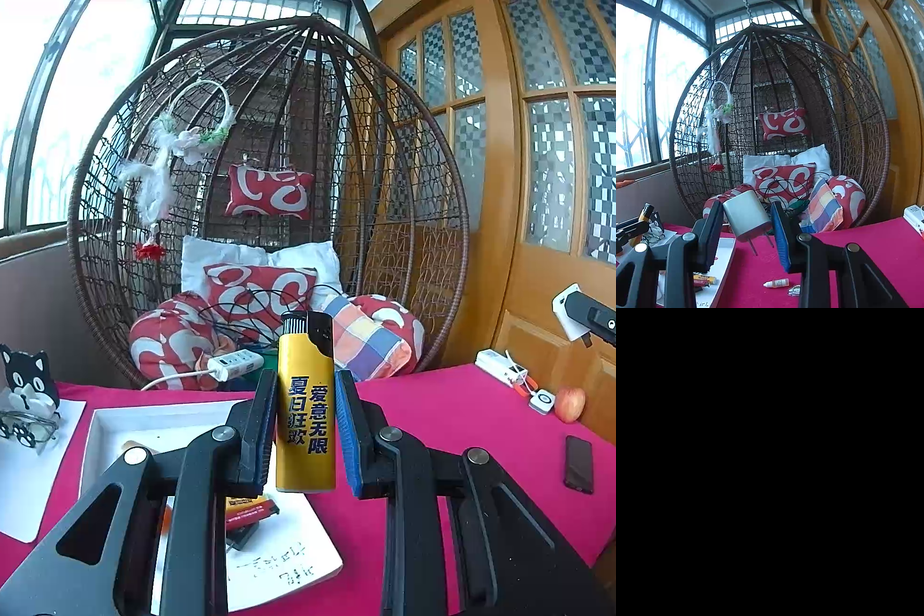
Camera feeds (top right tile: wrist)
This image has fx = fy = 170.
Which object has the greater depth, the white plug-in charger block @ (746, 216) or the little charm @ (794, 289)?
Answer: The little charm
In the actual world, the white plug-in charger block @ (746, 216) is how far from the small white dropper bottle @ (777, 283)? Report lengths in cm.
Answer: 33.5 centimeters
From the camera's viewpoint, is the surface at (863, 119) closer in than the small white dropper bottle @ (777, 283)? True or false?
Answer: False
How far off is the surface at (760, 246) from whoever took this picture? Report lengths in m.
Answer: 0.490 meters
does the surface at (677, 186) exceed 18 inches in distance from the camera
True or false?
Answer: True
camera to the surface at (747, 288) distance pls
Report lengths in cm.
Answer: 30.7 centimeters
